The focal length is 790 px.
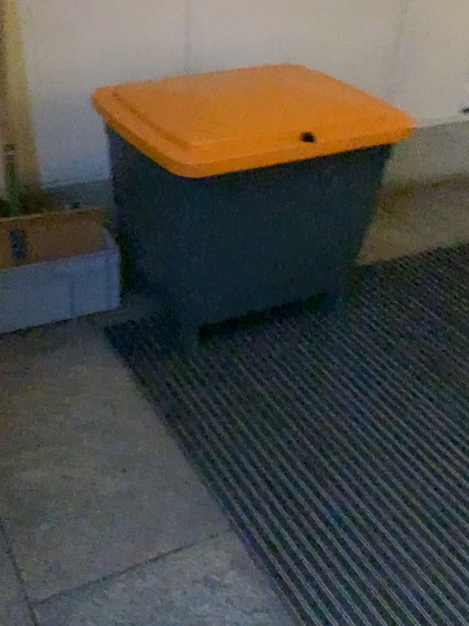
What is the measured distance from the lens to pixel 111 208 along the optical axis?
262 centimetres

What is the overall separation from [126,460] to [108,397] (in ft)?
0.85

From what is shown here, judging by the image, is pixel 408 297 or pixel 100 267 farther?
pixel 408 297

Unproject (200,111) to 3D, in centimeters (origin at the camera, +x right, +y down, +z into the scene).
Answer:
(-9, -56, 217)

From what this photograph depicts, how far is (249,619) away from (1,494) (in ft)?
2.19

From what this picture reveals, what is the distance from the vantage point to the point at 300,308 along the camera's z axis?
2620mm

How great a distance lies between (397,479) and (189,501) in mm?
536

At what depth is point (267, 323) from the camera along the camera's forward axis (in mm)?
2577

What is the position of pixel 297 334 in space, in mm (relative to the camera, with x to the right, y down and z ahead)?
(201, 68, 2550)

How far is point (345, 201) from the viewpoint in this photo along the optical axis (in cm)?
234

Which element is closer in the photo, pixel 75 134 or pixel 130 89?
pixel 130 89

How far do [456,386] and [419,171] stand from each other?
1438mm

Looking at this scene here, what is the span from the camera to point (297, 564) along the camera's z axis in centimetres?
180

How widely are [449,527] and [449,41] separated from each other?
2.06 meters

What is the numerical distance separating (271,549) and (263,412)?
48 cm

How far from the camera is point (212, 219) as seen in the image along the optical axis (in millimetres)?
2117

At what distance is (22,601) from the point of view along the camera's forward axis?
1.65m

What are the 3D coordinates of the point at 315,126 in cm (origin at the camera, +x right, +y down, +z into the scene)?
(22, -51, 216)

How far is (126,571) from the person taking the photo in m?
1.74

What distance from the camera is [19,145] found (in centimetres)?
236
